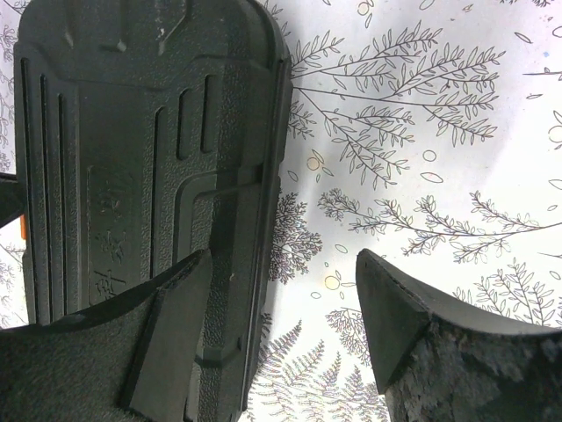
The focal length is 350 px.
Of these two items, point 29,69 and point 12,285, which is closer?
point 29,69

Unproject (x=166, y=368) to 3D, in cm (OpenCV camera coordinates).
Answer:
(-3.3, 4.3, 9.5)

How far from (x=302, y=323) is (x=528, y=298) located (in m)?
0.126

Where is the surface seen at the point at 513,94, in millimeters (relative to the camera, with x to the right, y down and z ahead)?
(107, -56, 159)

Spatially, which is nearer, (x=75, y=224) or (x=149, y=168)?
(x=149, y=168)

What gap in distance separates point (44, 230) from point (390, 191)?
7.73 inches

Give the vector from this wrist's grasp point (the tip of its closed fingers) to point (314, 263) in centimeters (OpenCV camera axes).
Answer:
(1.9, 1.1, 6.1)

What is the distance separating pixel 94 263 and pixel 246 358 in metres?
0.099

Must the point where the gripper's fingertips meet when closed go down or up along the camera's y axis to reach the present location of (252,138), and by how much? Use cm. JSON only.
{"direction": "up", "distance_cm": 5.2}

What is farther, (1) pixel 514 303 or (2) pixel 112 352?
(1) pixel 514 303

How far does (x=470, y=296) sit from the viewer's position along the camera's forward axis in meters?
0.183

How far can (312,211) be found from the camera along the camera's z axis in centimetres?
20.4

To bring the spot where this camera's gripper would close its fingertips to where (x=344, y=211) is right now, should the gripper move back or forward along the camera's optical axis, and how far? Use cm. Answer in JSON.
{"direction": "forward", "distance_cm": 4.8}

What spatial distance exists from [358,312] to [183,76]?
0.522ft

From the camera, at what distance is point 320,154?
19.6 centimetres

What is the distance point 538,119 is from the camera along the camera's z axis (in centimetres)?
15.7

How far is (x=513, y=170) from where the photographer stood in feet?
0.541

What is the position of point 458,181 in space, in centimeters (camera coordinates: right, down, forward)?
(8.9, -1.7, 17.4)

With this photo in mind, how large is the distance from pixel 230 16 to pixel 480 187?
141 mm

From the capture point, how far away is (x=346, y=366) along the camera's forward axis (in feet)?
0.710

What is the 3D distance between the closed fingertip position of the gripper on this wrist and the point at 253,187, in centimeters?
3.7

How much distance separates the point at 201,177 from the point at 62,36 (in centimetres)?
9.9

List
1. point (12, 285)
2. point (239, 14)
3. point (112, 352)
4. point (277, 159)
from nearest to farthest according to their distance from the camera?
point (112, 352), point (239, 14), point (277, 159), point (12, 285)

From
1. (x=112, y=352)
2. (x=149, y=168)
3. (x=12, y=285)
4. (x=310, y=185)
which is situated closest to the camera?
(x=112, y=352)

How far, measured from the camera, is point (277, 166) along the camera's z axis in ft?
0.604

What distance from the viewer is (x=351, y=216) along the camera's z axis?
0.197 metres

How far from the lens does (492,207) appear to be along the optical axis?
0.171 metres
